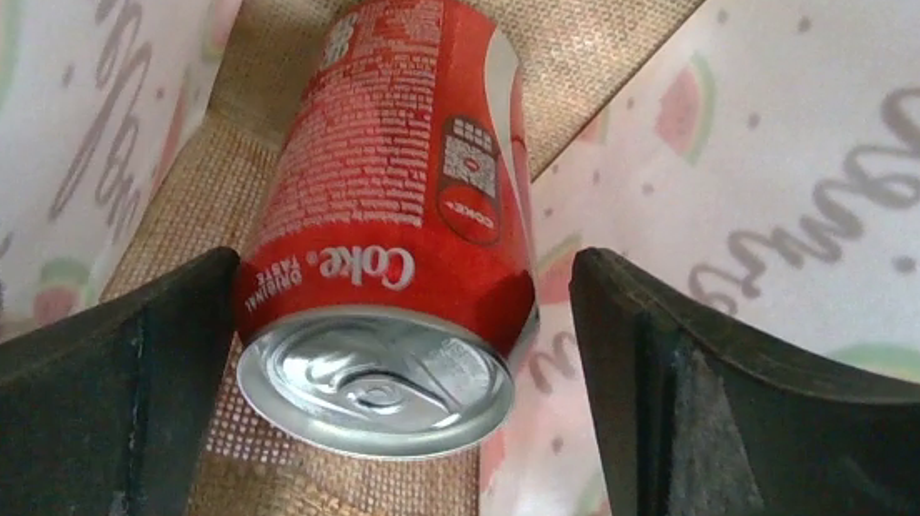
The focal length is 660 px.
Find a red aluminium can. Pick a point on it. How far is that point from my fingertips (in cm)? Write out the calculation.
Where the fingertips would meet: at (407, 258), depth: about 14.9 cm
Red aluminium can: at (394, 197), depth: about 12.8 cm
Ahead = object depth - fingertip depth = 12.8 - 14.9 = -2.1 cm
Right of the fingertips: about -0.1 cm
Down from the fingertips: about -1.4 cm
Straight-line distance = sqrt(ahead^2 + right^2 + down^2) = sqrt((-2.1)^2 + (-0.1)^2 + (-1.4)^2) = 2.5 cm
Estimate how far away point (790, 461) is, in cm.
6.1
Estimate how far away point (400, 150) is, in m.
0.137
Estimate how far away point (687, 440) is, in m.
0.085
